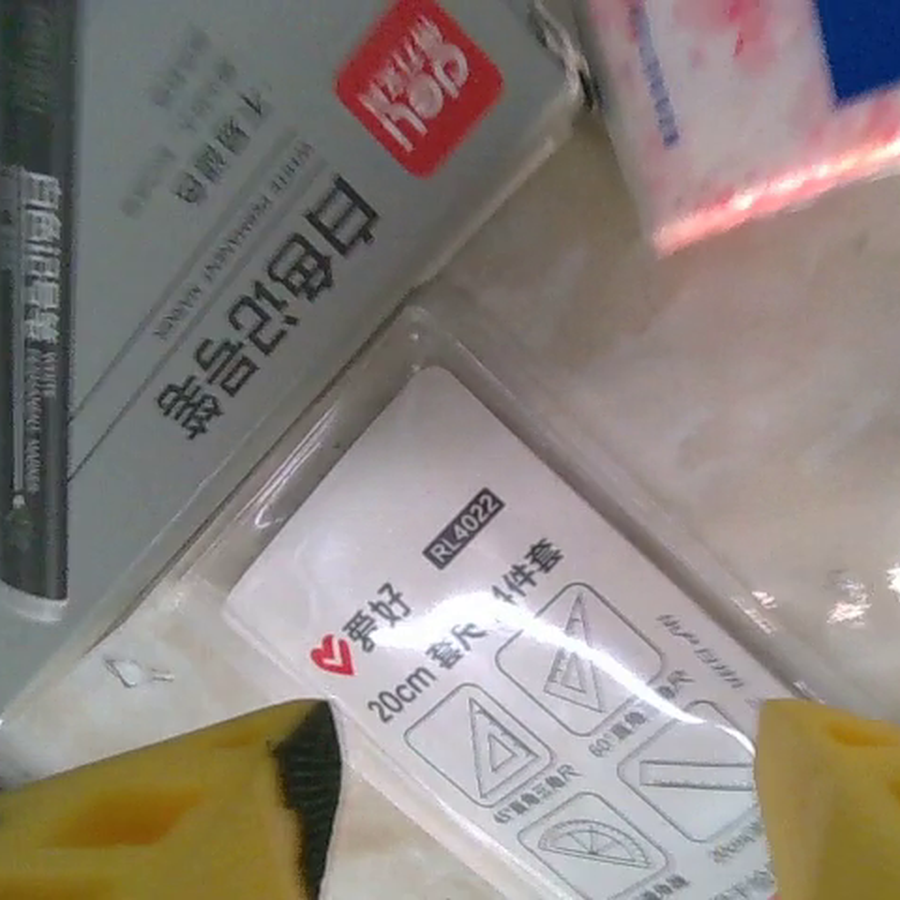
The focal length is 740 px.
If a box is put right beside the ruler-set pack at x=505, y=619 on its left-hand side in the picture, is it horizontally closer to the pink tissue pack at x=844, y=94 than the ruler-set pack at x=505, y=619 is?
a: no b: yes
a: no
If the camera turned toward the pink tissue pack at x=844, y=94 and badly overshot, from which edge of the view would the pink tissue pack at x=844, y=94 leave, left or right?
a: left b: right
a: left
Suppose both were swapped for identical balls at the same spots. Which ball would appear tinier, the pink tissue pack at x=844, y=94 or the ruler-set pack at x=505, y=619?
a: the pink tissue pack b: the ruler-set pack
b: the ruler-set pack
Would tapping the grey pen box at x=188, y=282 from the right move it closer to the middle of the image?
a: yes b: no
b: no
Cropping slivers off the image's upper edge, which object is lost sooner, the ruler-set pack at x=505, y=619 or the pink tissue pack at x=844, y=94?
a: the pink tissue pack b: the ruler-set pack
a: the pink tissue pack
